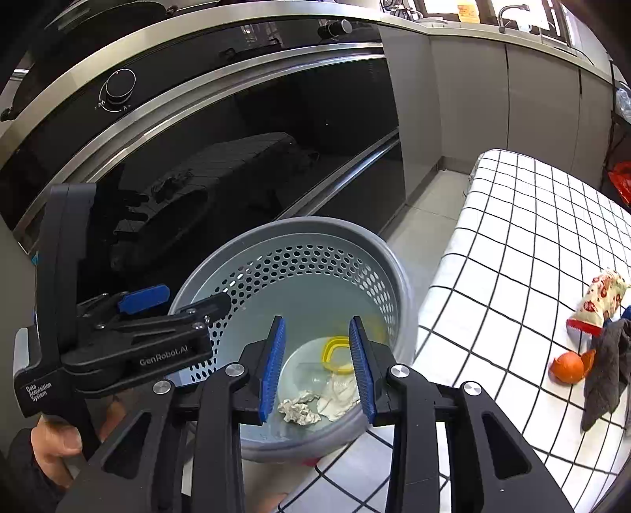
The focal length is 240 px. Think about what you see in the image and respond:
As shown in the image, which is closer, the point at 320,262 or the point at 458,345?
the point at 458,345

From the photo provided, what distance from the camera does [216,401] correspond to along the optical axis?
6.2 cm

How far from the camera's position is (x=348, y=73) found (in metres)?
0.419

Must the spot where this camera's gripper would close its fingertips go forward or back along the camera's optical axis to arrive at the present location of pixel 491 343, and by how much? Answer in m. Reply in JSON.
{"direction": "forward", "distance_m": 0.027}

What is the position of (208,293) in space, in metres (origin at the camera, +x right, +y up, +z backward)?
(-0.143, -0.031, -0.297)

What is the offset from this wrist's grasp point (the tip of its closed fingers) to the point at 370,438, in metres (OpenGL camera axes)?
(0.037, -0.084, -0.010)

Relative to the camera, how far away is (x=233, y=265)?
314 millimetres

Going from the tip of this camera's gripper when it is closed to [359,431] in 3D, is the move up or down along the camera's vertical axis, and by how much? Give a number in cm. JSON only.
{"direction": "down", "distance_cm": 7.5}

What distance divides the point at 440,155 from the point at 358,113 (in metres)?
0.778

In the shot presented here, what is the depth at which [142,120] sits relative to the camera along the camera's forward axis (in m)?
0.211

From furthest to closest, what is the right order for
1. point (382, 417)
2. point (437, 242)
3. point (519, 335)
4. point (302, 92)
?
point (437, 242) → point (302, 92) → point (519, 335) → point (382, 417)

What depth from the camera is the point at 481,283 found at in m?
0.194

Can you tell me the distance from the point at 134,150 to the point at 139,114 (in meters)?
0.049

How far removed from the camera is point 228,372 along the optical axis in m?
0.076

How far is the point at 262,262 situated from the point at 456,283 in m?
0.246

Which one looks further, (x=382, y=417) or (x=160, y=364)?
(x=160, y=364)

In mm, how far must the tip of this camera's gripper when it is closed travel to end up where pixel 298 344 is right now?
351

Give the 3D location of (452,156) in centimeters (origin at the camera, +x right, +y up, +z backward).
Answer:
(70.1, 58.5, -100.8)

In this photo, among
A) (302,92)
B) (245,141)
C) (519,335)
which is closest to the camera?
(519,335)

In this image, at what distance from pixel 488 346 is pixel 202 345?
20.8 centimetres

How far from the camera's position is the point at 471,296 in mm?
188

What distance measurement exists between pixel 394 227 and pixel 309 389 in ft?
2.307

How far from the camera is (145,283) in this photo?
0.991 feet

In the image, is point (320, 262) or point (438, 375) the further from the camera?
point (320, 262)

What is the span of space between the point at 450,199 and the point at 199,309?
109.3cm

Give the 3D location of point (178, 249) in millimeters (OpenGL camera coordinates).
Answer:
(-212, 31, -329)

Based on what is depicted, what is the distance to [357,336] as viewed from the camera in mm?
104
